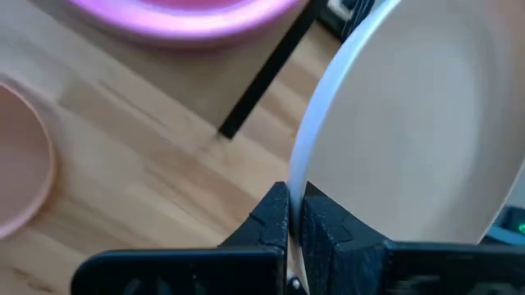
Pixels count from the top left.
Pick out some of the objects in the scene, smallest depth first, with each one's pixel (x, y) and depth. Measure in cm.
- pink plate: [27, 156]; 29.3 cm
- black strip: [281, 53]; 35.8 cm

